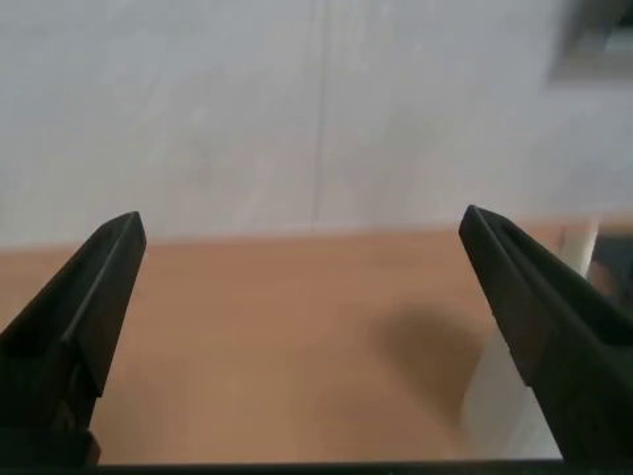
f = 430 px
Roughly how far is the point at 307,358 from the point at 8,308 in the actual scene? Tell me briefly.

Around 47.5 cm.

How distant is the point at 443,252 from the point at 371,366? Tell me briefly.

I'd say 33.8 cm.

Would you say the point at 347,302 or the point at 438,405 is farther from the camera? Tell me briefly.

The farther one is the point at 347,302.

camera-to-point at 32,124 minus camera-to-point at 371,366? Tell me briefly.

10.0 cm behind.

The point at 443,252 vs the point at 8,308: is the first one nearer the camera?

no

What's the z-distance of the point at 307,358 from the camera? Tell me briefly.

60.1 cm or so.

